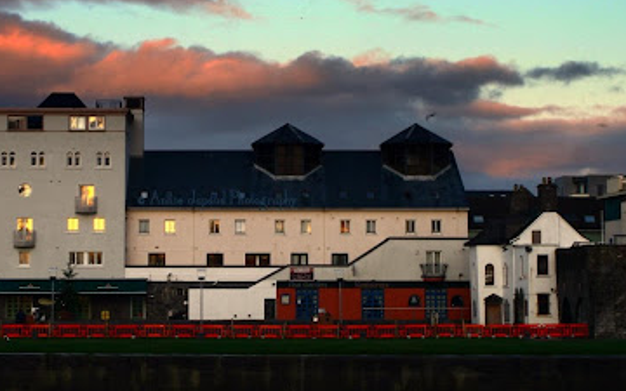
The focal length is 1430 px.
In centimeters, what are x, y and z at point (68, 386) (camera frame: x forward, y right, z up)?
(5712, -980, -768)

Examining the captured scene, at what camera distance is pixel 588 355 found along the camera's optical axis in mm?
58556

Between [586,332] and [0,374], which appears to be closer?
[0,374]

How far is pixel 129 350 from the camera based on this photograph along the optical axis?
61.5 metres

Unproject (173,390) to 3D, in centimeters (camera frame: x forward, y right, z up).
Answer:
(5685, -558, -775)

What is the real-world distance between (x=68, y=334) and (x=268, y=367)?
2166 cm

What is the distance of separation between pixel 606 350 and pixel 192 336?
835 inches

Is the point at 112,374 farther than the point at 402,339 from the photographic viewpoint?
No

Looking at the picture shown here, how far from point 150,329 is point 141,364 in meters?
18.0

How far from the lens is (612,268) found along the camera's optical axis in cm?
7538

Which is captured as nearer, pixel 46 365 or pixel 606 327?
pixel 46 365

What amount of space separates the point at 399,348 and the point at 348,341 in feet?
23.0

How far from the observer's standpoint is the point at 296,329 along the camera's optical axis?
77.7 meters

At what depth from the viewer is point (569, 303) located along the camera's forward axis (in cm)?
8013

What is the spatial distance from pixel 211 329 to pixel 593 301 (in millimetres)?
20110

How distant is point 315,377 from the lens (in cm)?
5663

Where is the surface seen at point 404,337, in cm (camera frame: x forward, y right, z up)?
(7107, 451, -705)

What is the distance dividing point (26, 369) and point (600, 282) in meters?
32.1

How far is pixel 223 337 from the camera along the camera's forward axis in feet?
231

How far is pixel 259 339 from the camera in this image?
69592mm

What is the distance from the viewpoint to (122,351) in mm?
60538
